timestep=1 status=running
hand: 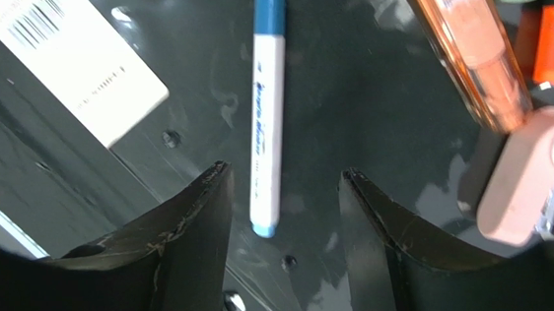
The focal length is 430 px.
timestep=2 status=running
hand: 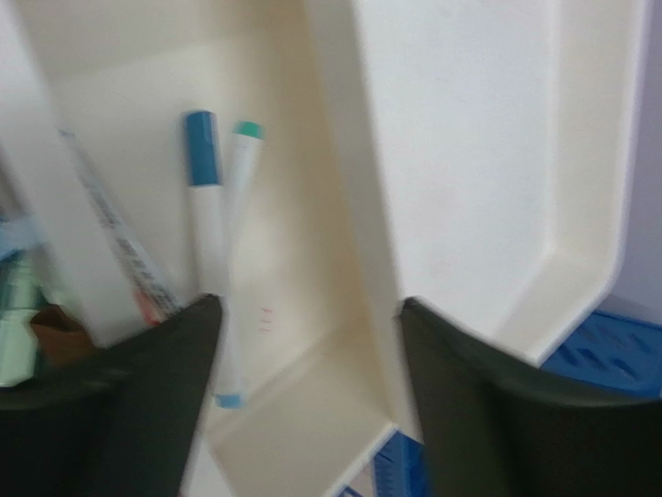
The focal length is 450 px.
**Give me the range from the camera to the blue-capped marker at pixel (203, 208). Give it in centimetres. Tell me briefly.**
19 centimetres.

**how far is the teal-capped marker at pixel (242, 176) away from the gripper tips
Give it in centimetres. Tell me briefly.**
8 centimetres away.

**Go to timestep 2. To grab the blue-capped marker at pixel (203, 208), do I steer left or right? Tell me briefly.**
Left, that's it.

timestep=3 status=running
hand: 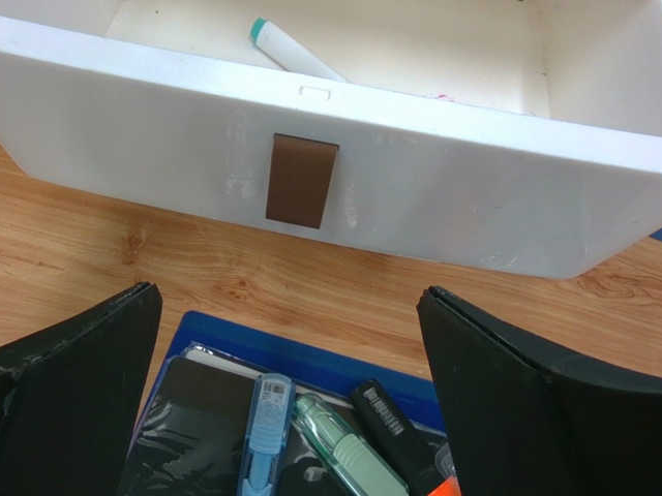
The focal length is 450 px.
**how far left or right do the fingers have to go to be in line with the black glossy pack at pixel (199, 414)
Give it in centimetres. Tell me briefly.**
Should be 6 centimetres left.

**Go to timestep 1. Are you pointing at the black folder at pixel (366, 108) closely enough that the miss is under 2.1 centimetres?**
no

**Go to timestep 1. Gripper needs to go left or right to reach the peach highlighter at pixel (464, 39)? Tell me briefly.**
Hmm, right.

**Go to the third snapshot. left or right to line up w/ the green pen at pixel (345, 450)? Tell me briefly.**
Confirmed: right.

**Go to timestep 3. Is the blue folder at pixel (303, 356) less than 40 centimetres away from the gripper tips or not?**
yes

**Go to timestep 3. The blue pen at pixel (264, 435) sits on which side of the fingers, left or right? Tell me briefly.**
Left!

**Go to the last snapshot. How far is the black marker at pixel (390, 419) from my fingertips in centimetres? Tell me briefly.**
I estimate 17 centimetres.

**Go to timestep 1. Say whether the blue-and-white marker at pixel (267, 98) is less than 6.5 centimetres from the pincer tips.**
yes

